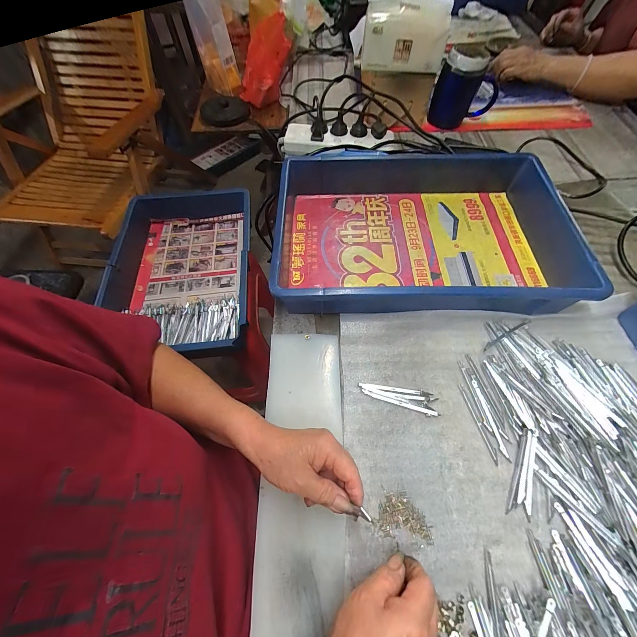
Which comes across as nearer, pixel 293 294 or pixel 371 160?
pixel 293 294

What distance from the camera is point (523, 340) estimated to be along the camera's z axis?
15.06 inches

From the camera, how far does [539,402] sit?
1.116 feet

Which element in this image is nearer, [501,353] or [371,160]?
[501,353]

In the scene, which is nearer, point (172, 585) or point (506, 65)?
point (172, 585)

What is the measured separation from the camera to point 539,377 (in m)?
0.349

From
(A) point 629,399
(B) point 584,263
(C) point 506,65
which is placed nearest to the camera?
(A) point 629,399

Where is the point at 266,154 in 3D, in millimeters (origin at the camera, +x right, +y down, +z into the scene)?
(-267, -837, 1432)

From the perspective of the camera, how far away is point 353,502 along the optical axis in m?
0.258

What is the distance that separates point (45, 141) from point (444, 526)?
1.552m

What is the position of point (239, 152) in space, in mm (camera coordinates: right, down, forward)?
(-431, -904, 1525)

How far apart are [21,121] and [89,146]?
0.655 ft

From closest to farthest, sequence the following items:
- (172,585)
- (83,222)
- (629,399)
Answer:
(172,585) → (629,399) → (83,222)

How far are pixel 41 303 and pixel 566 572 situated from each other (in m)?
0.503

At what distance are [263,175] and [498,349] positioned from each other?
1369 mm

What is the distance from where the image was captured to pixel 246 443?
0.267 m

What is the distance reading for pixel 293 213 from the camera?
1.647 ft

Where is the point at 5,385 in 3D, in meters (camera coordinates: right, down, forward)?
(-0.168, 0.036, 0.151)

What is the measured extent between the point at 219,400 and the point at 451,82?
0.704m

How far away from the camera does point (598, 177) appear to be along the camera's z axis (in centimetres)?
52.4

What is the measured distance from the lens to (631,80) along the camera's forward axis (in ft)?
1.841

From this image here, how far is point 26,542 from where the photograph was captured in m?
0.137

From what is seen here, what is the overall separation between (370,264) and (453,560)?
1.224 ft
